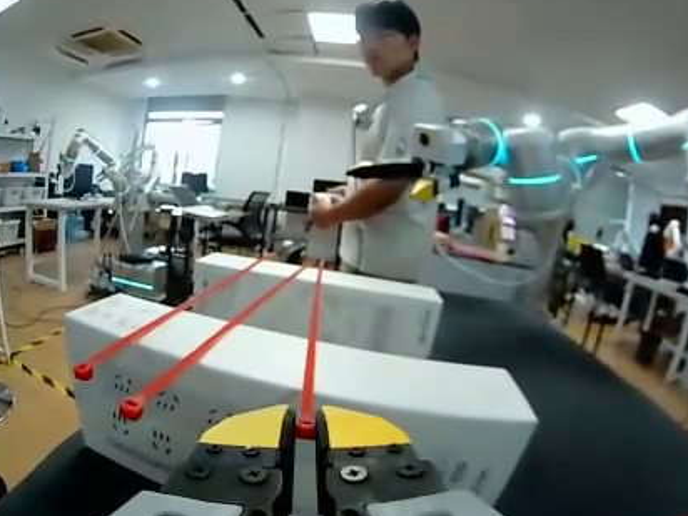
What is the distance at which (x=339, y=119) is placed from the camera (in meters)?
4.814

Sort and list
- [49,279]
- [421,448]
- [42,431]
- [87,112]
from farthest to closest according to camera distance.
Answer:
[87,112]
[49,279]
[42,431]
[421,448]

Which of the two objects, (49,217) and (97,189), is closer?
(49,217)

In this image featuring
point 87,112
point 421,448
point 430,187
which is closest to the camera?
point 421,448

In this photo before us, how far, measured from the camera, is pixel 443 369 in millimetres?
196

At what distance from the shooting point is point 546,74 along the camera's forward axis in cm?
294.1

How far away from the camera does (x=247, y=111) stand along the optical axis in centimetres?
491.9

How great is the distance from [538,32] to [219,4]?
2.733m

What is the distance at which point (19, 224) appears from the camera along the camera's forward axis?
116.81 inches

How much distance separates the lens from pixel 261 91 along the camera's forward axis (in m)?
4.613

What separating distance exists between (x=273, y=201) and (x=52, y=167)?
3.332m

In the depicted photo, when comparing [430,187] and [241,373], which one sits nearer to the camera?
[241,373]

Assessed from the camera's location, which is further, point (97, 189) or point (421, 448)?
point (97, 189)

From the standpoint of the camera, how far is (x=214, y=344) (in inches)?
7.17

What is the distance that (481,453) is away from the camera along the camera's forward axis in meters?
0.150

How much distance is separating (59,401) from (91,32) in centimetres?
360.3

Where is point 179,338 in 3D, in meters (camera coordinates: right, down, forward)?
(-0.092, 0.046, 0.181)

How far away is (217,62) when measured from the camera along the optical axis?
139.34 inches

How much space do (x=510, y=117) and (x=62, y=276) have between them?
5.534 m

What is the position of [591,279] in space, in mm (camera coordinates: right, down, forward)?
(2145, 187, 2501)

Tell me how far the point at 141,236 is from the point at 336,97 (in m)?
3.438

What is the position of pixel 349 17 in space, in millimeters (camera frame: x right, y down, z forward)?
(101, -2099, 2584)

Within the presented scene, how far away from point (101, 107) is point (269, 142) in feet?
9.235
